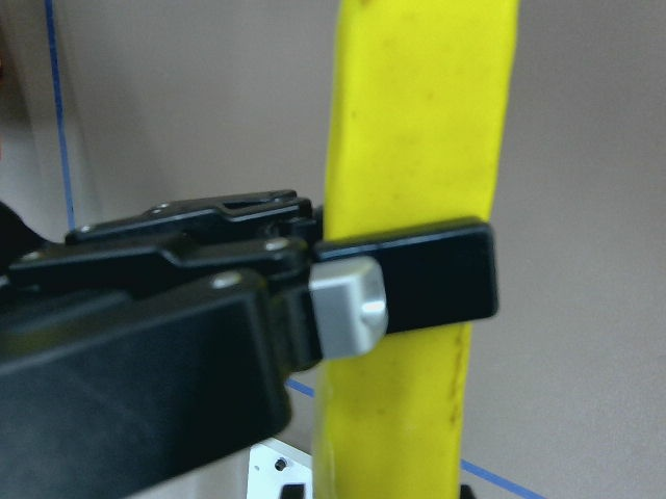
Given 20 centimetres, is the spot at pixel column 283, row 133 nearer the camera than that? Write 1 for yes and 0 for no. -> 0
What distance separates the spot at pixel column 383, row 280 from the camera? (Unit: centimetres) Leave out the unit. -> 9.2
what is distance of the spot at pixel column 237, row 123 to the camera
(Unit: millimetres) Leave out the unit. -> 385
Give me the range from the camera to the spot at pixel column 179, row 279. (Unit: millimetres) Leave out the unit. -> 98
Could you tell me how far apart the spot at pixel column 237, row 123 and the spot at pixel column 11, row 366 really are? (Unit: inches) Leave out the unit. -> 13.0
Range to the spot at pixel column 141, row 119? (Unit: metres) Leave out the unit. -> 0.430
